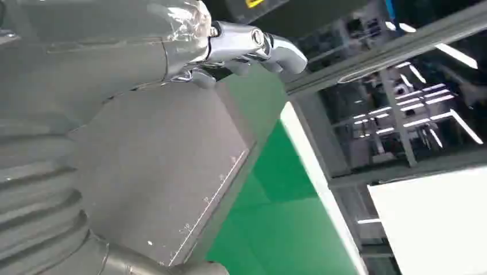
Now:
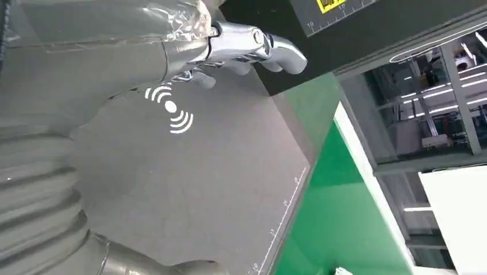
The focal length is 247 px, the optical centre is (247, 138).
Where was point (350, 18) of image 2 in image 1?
[272, 12]
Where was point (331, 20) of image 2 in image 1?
[257, 14]
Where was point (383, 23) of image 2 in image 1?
[297, 18]
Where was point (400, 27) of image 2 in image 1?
[309, 21]
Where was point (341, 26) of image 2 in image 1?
[266, 19]
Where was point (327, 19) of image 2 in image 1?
[255, 13]
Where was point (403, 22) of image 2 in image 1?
[311, 17]
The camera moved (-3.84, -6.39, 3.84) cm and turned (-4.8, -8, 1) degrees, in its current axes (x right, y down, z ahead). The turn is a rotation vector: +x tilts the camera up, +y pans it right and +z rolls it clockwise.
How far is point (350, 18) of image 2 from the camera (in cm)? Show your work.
Match in image 1: (272, 12)
Lens distortion: small
With the camera's turn undone = (272, 12) rotated by (4.8, 8, -1) degrees = (307, -20)
Parallax in x = 307 - 350 = -43 px
Pixels from centre = 307 - 247 = 60 px
Depth = (focal length * move right - pixels from centre * move ahead) / parallax = (247 * (-3.84) - 60 * 3.84) / (-43) = (-948.48 - 230.4) / (-43) = -1178.88 / (-43) = 27.4 cm
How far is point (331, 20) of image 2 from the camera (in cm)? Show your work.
Match in image 1: (257, 14)
Lens distortion: small
With the camera's turn undone = (257, 14) rotated by (4.8, 8, -1) degrees = (291, -16)
Parallax in x = 291 - 331 = -40 px
Pixels from centre = 291 - 247 = 44 px
Depth = (focal length * move right - pixels from centre * move ahead) / parallax = (247 * (-3.84) - 44 * 3.84) / (-40) = (-948.48 - 168.96) / (-40) = -1117.44 / (-40) = 27.9 cm
